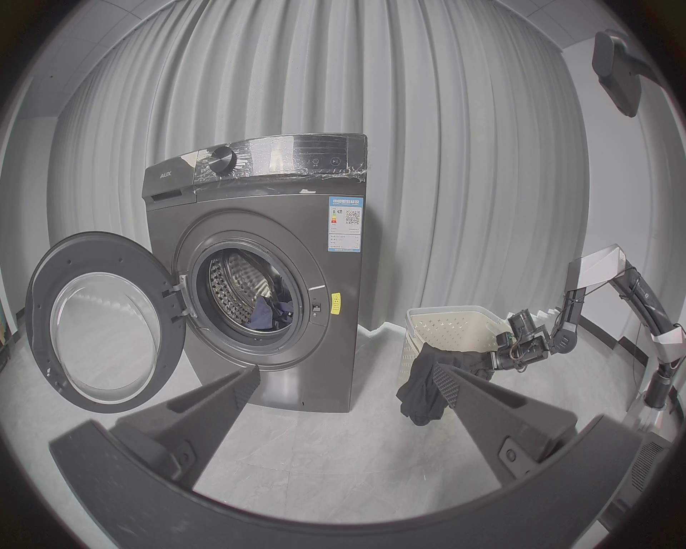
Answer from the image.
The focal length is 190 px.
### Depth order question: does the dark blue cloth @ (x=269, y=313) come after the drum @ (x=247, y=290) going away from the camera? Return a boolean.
False

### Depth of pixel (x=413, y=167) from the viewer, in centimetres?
83.8

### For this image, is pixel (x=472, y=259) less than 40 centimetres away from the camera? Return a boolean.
False

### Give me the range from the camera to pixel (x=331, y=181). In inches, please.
13.2

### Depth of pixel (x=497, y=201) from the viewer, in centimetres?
88.4

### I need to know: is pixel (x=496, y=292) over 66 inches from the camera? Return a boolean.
False

